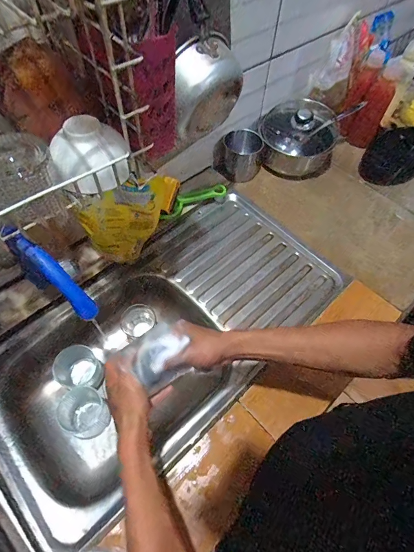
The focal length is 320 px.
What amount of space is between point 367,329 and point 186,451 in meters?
0.36

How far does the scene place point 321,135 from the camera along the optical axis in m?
0.93

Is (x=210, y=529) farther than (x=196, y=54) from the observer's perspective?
No

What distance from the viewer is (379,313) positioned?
0.69m

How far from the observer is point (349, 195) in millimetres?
900

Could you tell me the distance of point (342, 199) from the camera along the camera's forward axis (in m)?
0.90

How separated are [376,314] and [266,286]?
0.781ft

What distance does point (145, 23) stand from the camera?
0.33 meters

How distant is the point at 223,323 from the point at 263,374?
0.13 meters

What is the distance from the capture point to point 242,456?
531 mm

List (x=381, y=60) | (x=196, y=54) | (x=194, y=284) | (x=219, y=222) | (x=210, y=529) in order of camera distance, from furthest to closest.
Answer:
1. (x=381, y=60)
2. (x=219, y=222)
3. (x=194, y=284)
4. (x=196, y=54)
5. (x=210, y=529)

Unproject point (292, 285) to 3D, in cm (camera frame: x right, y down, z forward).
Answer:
(19.9, 2.1, 74.1)

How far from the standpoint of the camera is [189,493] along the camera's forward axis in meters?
0.50

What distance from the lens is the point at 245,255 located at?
2.566 feet

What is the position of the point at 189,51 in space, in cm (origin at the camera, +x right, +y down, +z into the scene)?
(-2.9, -36.8, 52.4)

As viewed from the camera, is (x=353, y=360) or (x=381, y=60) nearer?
(x=353, y=360)

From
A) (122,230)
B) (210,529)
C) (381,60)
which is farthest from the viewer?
(381,60)

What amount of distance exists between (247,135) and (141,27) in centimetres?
56.0

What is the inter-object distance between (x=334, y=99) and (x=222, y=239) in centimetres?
53.3

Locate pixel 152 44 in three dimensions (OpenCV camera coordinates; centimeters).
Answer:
(-6.0, -25.7, 35.5)

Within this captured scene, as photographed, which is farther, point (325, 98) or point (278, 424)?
point (325, 98)

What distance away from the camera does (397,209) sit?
0.87 meters

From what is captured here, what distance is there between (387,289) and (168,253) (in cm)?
54.7
